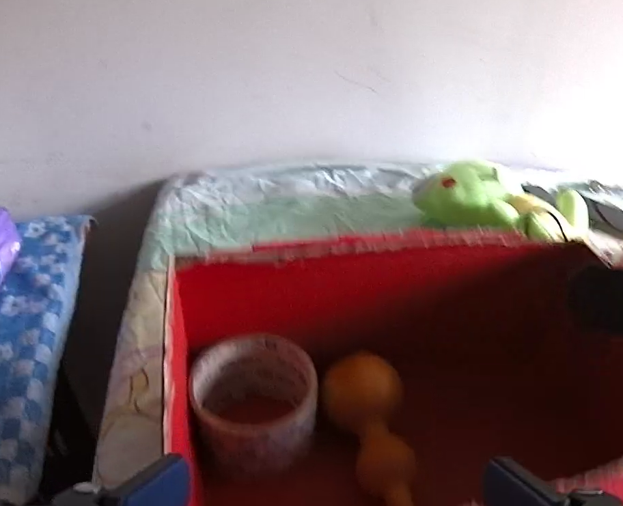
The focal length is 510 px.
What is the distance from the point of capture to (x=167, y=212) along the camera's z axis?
608mm

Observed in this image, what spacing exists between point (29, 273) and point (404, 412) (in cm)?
43.3

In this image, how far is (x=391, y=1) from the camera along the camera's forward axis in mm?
614

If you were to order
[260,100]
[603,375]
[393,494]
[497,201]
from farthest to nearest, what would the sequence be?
[260,100] → [497,201] → [603,375] → [393,494]

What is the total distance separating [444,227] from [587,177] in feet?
1.193

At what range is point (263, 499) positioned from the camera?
288 millimetres

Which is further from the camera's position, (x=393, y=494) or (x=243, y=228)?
(x=243, y=228)

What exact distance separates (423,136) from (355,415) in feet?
1.687

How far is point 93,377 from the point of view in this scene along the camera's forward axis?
0.856 meters

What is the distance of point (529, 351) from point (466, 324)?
0.263 feet

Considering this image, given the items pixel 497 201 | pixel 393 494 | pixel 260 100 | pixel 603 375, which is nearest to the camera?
pixel 393 494

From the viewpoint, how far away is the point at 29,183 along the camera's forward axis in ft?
2.194

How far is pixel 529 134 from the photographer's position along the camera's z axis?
740 mm

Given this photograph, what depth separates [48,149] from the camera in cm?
65.0

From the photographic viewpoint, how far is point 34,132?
2.079 feet

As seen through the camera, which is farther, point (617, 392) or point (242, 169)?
point (242, 169)

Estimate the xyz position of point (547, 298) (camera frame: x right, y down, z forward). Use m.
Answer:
(0.188, 0.032, 0.375)

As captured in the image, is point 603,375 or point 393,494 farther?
point 603,375

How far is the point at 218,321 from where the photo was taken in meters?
0.329

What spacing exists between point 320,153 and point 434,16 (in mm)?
255

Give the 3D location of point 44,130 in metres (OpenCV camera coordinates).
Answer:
(-0.374, -0.185, 0.636)

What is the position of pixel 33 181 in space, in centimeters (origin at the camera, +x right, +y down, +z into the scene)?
(-41.0, -11.9, 67.0)

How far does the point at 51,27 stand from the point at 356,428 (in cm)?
61.4
